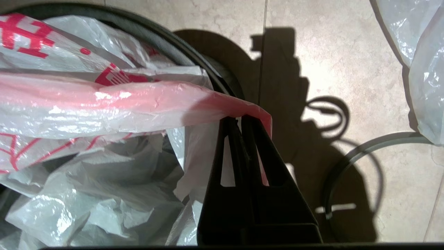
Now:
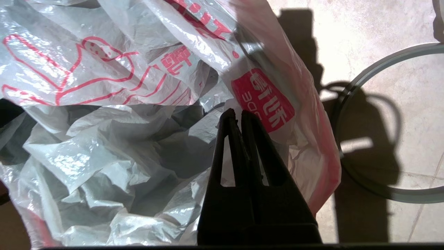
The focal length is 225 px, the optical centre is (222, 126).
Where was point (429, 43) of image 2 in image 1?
[406, 132]
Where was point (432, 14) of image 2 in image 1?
[406, 108]
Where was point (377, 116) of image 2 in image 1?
[365, 191]
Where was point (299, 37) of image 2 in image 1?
[292, 119]
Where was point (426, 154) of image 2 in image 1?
[412, 228]
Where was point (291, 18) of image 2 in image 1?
[284, 102]
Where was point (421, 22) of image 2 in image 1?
[398, 114]
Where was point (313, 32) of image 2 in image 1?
[304, 115]
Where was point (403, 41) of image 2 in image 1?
[384, 128]
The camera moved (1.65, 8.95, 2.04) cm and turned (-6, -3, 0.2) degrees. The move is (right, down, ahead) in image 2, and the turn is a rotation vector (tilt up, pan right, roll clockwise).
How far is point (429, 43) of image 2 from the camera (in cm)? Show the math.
In image 1: (406, 132)
Lens distortion: small
Corrected for the turn = (406, 132) rotated by (6, 3, -0.2) degrees = (427, 107)
Shift in y = 107 - 43 = 64 px
Pixels from centre = 107 - 126 = -19 px
Depth = (focal length * move down - pixels from centre * move ahead) / shift = (225 * 8.95 - (-19) * 2.04) / 64 = (2013.75 - (-38.76)) / 64 = 2052.51 / 64 = 32.1 cm
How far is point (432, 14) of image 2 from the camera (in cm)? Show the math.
In image 1: (406, 108)
Lens distortion: small
Corrected for the turn = (406, 108) rotated by (6, 3, -0.2) degrees = (429, 82)
Shift in y = 82 - 14 = 68 px
Pixels from centre = 82 - 126 = -44 px
Depth = (focal length * move down - pixels from centre * move ahead) / shift = (225 * 8.95 - (-44) * 2.04) / 68 = (2013.75 - (-89.76)) / 68 = 2103.51 / 68 = 30.9 cm
